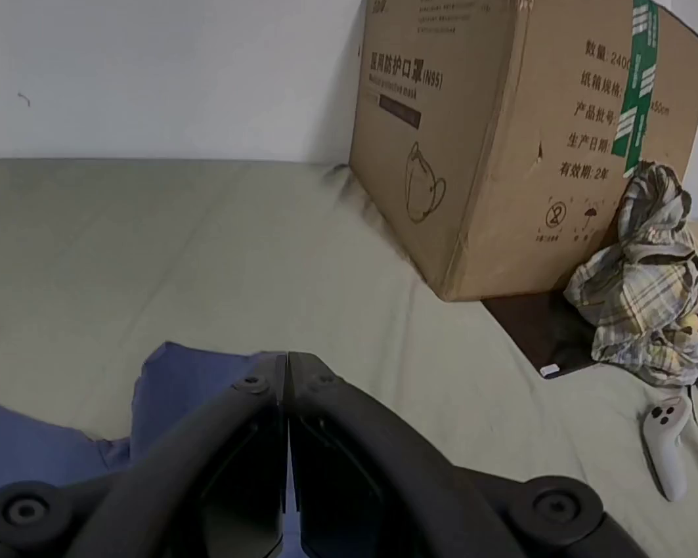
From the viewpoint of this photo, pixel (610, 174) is 47 cm away.
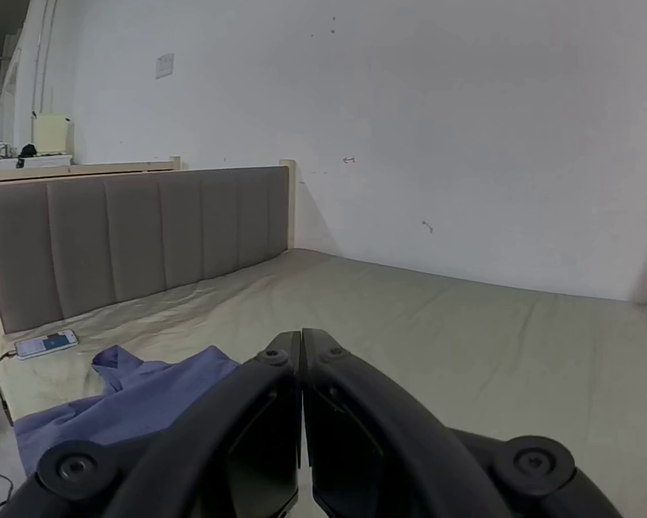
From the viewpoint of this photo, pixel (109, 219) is 71 cm away.
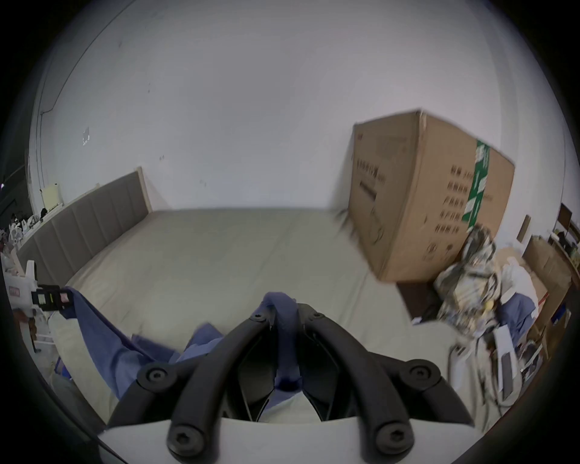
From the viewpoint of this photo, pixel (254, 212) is 97 cm away.
